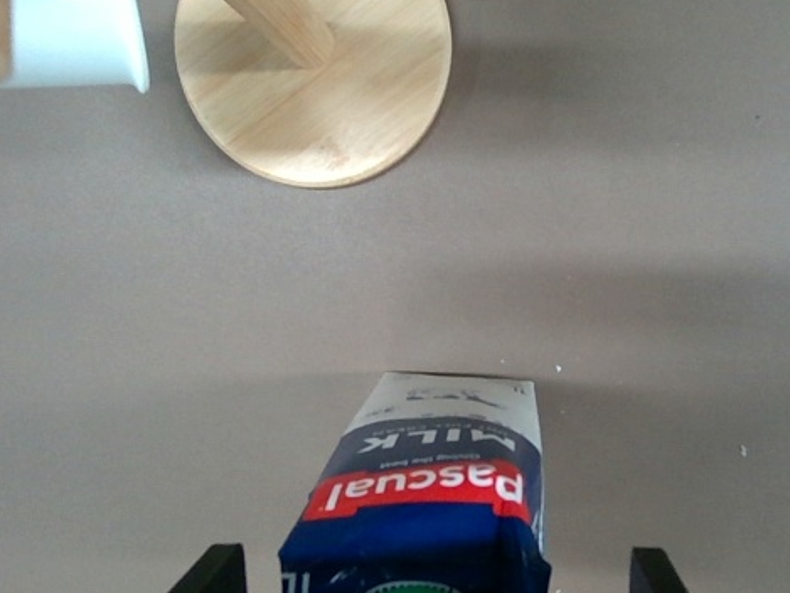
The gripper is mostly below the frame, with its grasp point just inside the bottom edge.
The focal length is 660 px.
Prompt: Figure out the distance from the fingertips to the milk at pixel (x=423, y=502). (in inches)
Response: 1.0 in.

